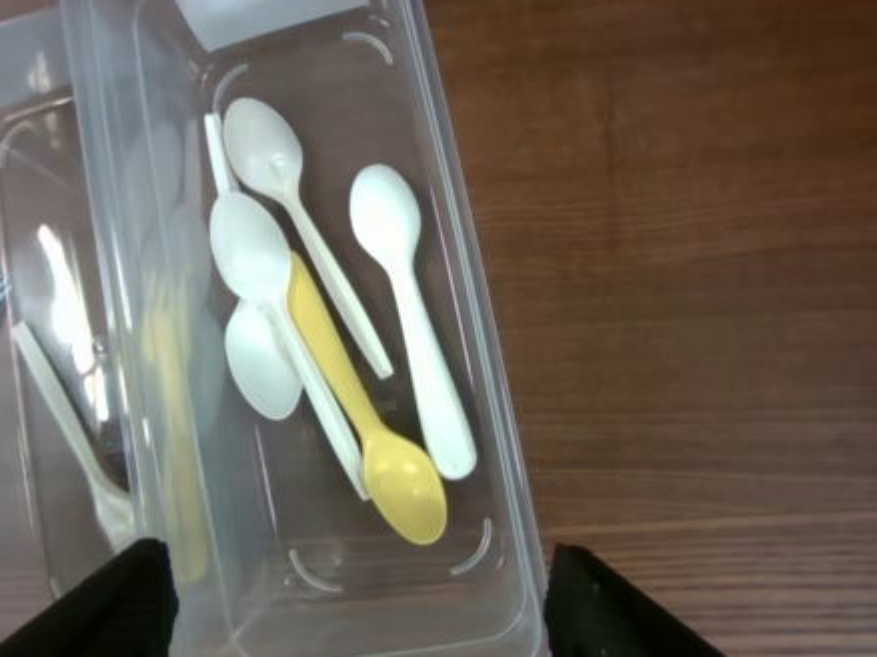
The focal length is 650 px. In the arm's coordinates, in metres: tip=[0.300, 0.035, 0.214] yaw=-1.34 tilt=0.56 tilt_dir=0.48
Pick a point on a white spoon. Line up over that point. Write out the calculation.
White spoon: at (385, 205)
Where the gripper would land: (430, 458)
Offset right in the image ≈ -0.020 m
Offset up in the image ≈ 0.120 m
Image right, in the arm's axes = (cos(yaw), sin(yaw)) = (cos(-1.34), sin(-1.34)) = (0.229, -0.973)
Image up, in the arm's axes = (-sin(yaw), cos(yaw)) = (0.973, 0.229)
Move = offset right × image right + offset up × image up = -0.020 × (0.229, -0.973) + 0.120 × (0.973, 0.229) = (0.112, 0.047) m
Target = tip + move = (0.300, 0.035) + (0.112, 0.047) = (0.412, 0.082) m
Distance to move = √(0.112² + 0.047²) = 0.121 m
Already lined up (within 0.02 m)? 0.121 ≥ 0.02, so no
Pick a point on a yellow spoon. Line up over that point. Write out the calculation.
Yellow spoon: at (401, 479)
Where the gripper would land: (430, 458)
Offset right in the image ≈ -0.013 m
Offset up in the image ≈ -0.009 m
Image right, in the arm's axes = (cos(yaw), sin(yaw)) = (cos(-1.34), sin(-1.34)) = (0.229, -0.973)
Image up, in the arm's axes = (-sin(yaw), cos(yaw)) = (0.973, 0.229)
Move = offset right × image right + offset up × image up = -0.013 × (0.229, -0.973) + (-0.009) × (0.973, 0.229) = (-0.012, 0.011) m
Target = tip + move = (0.300, 0.035) + (-0.012, 0.011) = (0.288, 0.046) m
Distance to move = √((-0.012)² + 0.011²) = 0.016 m
Already lined up (within 0.02 m)? 0.016 < 0.02, so yes
